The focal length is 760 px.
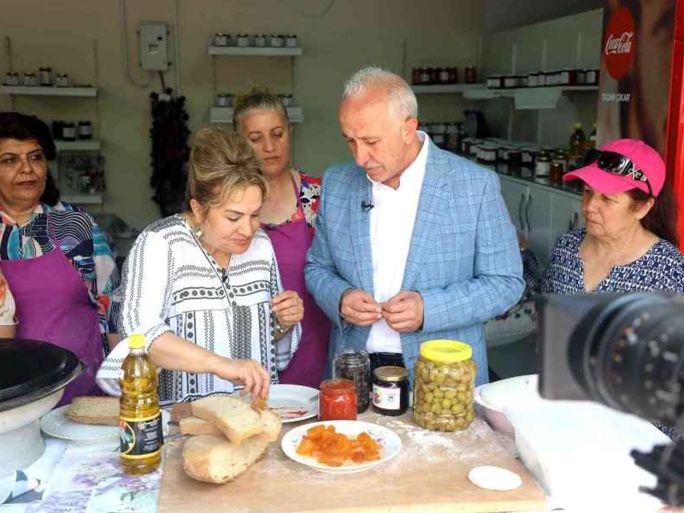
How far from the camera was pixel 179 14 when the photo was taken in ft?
20.5

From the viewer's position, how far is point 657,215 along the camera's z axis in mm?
2590

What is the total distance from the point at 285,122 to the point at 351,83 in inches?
25.2

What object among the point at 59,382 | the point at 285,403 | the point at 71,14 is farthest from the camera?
the point at 71,14

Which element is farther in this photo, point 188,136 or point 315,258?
point 188,136

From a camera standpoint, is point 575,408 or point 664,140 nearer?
point 575,408

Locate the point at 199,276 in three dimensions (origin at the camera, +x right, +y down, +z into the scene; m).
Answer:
(-0.42, 0.06, 2.21)

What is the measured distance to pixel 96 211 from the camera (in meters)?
6.42

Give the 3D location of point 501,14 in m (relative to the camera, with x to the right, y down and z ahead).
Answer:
(1.39, -2.11, 6.59)

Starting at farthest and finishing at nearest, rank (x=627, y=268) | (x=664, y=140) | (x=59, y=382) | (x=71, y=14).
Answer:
1. (x=71, y=14)
2. (x=664, y=140)
3. (x=627, y=268)
4. (x=59, y=382)

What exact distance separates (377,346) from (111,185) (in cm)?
453

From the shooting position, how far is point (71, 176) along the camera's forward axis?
20.5 feet

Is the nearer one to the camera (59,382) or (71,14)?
(59,382)

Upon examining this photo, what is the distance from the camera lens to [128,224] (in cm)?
644

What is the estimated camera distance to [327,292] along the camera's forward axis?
7.92 feet

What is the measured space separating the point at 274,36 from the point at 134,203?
183 cm

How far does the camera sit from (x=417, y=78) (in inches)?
255

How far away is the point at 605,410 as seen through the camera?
68.5 inches

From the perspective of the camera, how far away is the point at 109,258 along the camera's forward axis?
3018 millimetres

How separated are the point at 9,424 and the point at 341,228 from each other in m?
1.20

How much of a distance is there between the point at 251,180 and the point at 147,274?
389mm

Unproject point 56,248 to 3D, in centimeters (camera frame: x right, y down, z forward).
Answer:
(-108, -3, 286)

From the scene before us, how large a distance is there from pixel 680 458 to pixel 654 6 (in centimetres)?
261
